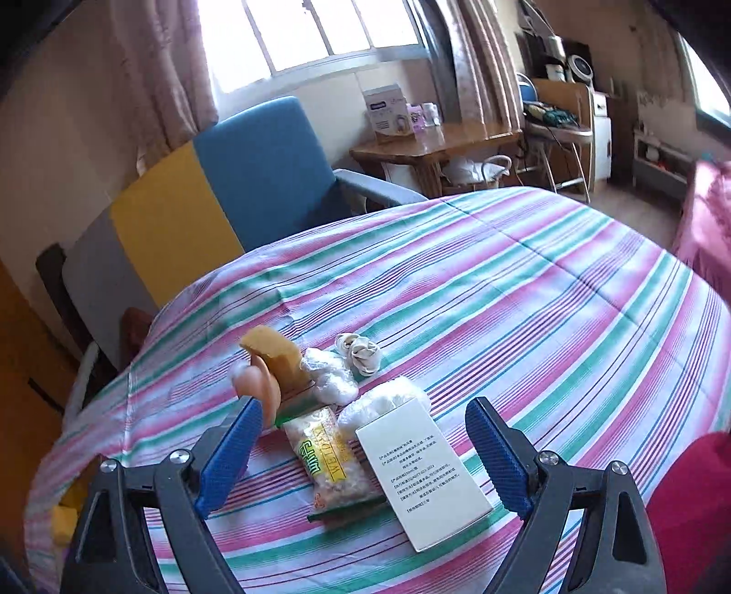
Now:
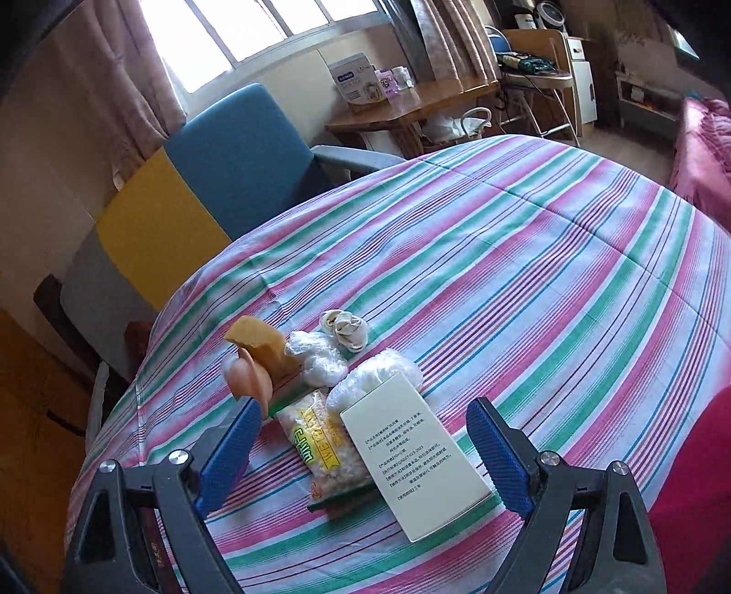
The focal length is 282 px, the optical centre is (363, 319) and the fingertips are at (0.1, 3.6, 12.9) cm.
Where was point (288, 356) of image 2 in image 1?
[303, 370]
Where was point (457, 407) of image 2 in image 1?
[460, 435]
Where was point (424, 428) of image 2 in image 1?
[436, 450]
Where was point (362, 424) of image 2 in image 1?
[376, 442]
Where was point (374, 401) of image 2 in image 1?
[389, 423]
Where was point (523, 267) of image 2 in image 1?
[529, 316]
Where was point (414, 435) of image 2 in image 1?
[426, 455]
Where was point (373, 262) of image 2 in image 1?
[390, 293]
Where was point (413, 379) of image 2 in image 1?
[425, 406]
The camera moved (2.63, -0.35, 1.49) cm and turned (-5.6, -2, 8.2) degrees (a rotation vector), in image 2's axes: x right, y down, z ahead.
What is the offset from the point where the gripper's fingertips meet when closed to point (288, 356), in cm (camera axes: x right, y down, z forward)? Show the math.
In image 1: (303, 370)
Lens distortion: small
Corrected for the turn = (303, 370) rotated by (5.6, 2, -8.2) degrees = (320, 349)
Parallax in x = 320 - 288 = 32 px
Pixels from centre = 320 - 363 = -43 px
Depth = (focal length × move right - pixels from centre × move ahead) / parallax = (282 × 2.63 - (-43) × 1.49) / 32 = (741.66 - (-64.07)) / 32 = 805.73 / 32 = 25.2 cm
Right of the camera ≈ -6.9 cm
Down from the camera ≈ 3.4 cm
From the fingertips = (right, down, depth) - fingertips = (-6.9, 3.4, 25.2) - (0.1, 3.6, 12.9) = (-7.0, -0.2, 12.3) cm
Would closing now pinch that exact spot? no
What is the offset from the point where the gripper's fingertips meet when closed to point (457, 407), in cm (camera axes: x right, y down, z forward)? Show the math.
In image 1: (460, 435)
Lens distortion: too large to triangulate
Depth by eye ≈ 19.5 cm
Right of the camera ≈ 7.0 cm
Down from the camera ≈ 6.6 cm
From the fingertips = (right, down, depth) - fingertips = (7.0, 6.6, 19.5) - (0.1, 3.6, 12.9) = (6.9, 3.0, 6.6) cm
Would closing now pinch that exact spot? no
